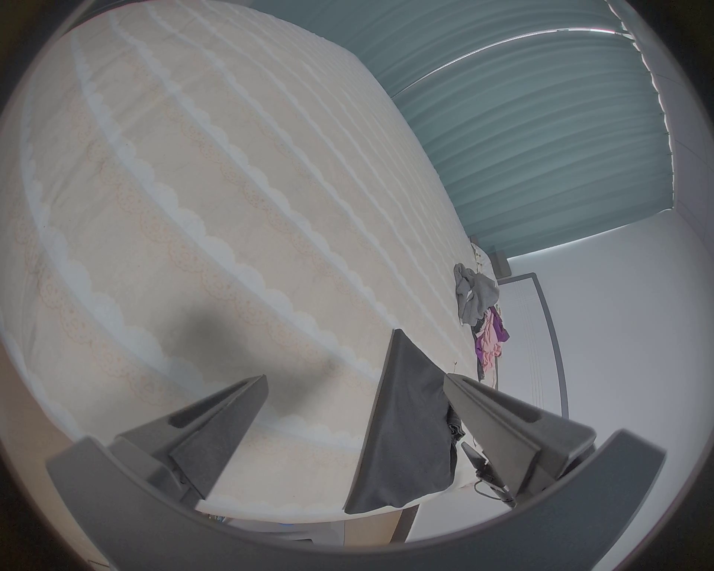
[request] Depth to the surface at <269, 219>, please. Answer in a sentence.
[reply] The range from the camera to the surface at <269, 219> is 15.1 cm.
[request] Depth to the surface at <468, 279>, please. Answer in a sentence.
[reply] The range from the camera to the surface at <468, 279> is 60.7 cm.
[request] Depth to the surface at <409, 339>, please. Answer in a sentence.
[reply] The range from the camera to the surface at <409, 339> is 25.9 cm.
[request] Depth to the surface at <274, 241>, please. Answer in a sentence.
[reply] The range from the camera to the surface at <274, 241> is 15.0 cm.
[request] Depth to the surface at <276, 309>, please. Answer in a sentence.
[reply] The range from the camera to the surface at <276, 309> is 14.0 cm.
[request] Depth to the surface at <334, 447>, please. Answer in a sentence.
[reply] The range from the camera to the surface at <334, 447> is 14.1 cm.
